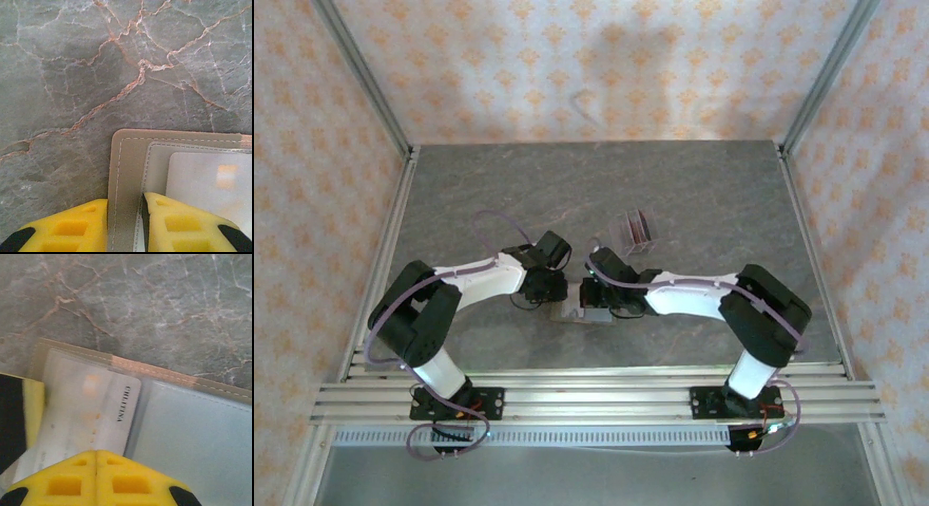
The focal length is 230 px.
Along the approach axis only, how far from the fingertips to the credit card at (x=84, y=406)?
about 4.5 cm

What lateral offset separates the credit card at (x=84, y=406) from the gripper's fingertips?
left: 0.8 cm

